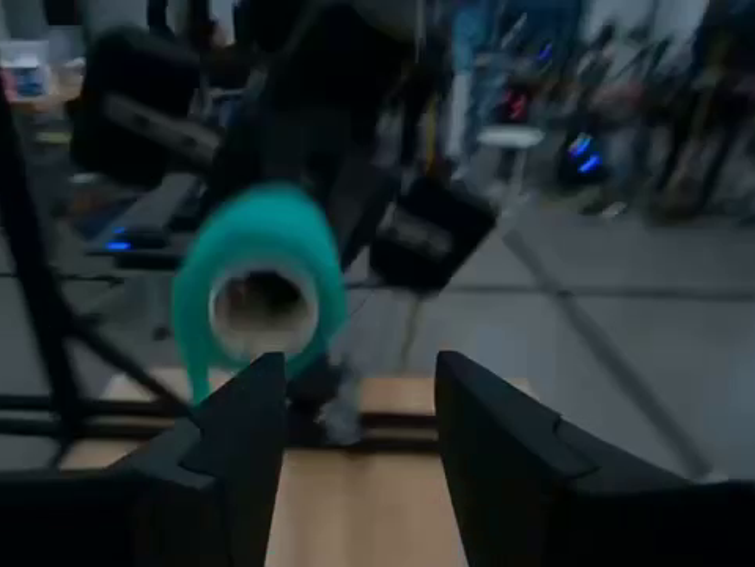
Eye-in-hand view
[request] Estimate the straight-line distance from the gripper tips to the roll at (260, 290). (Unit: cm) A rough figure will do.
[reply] 5 cm from the fingertips.
